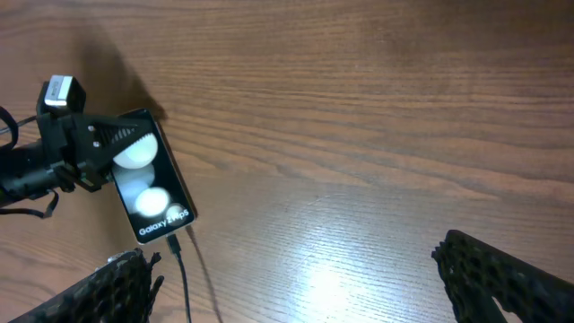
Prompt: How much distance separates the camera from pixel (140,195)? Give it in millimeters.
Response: 346 mm

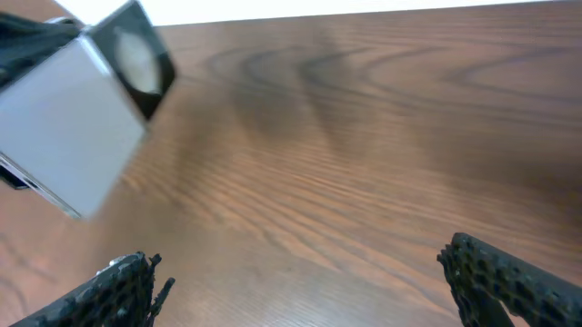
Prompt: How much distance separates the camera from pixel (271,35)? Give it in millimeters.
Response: 487 mm

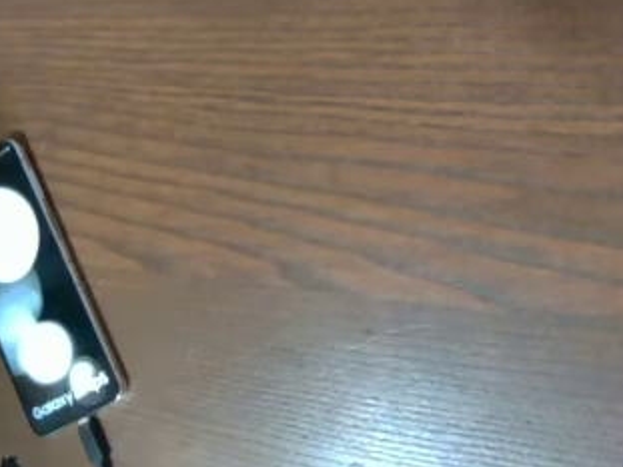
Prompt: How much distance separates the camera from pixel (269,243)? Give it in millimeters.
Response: 324 mm

